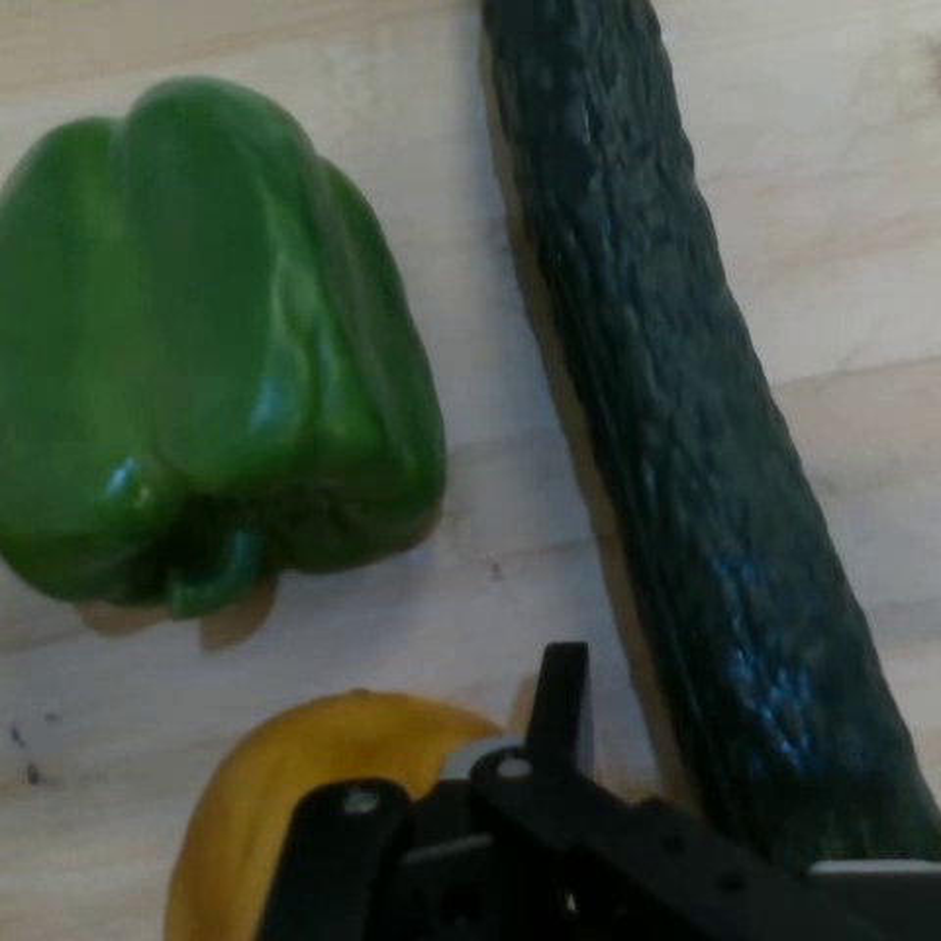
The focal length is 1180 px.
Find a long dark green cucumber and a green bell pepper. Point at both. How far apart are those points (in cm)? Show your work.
Long dark green cucumber: at (706, 491), depth ~ 21.0 cm
Green bell pepper: at (206, 346), depth ~ 18.4 cm
Gap across the image ~ 8.2 cm
Depth gap = 21.0 - 18.4 = 2.6 cm
Straight-line distance = sqrt(gap across the image**2 + depth gap**2) = sqrt(8.2**2 + 2.6**2) = 8.6 cm
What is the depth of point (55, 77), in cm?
26.8
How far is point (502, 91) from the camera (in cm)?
24.3
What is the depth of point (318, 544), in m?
0.217
